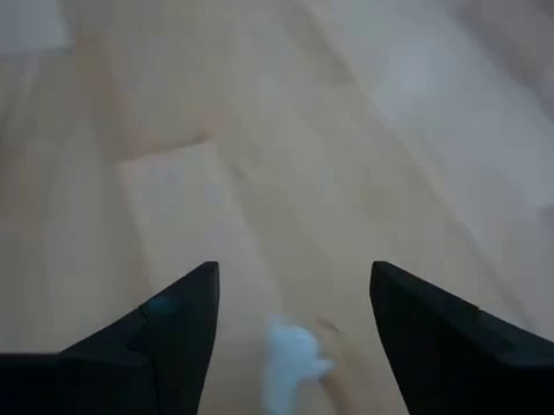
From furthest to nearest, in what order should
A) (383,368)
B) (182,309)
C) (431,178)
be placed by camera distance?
(431,178)
(383,368)
(182,309)

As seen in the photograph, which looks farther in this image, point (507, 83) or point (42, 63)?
point (507, 83)

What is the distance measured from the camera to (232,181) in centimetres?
15.9

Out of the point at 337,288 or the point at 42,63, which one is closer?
the point at 337,288

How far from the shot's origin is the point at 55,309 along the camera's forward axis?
121 mm

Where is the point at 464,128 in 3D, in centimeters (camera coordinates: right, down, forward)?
(10.0, -4.2, 20.3)

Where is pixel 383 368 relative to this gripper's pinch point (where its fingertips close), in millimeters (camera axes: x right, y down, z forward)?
(30, 37, 22)

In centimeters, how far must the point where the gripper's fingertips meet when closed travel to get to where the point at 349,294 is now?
4.2

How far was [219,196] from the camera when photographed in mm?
154

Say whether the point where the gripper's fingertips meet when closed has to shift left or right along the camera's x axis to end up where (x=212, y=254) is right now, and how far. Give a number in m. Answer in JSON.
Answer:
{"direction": "left", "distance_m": 0.031}

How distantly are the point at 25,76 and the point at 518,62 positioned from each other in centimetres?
28.3

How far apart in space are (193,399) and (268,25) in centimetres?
20.2

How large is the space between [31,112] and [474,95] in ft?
0.75

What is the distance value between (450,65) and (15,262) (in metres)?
0.24

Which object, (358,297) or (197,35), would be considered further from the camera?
(197,35)

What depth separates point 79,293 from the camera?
0.410ft

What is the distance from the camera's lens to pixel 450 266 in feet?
0.52

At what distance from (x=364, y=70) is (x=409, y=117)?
38mm

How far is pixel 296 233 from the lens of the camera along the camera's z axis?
15.3cm

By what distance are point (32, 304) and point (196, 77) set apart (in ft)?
0.41

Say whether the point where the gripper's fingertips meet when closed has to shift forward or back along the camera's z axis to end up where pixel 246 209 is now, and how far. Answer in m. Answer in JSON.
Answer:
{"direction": "forward", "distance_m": 0.045}

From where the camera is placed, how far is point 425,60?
228 millimetres

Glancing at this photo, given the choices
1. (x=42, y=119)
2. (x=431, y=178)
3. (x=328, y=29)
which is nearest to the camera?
(x=42, y=119)

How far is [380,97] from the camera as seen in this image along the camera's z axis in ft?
0.67

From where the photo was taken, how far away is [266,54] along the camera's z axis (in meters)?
0.20

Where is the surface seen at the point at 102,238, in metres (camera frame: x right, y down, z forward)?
(-0.065, 0.011, 0.136)

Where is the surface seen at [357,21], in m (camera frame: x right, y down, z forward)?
(0.050, -0.116, 0.236)
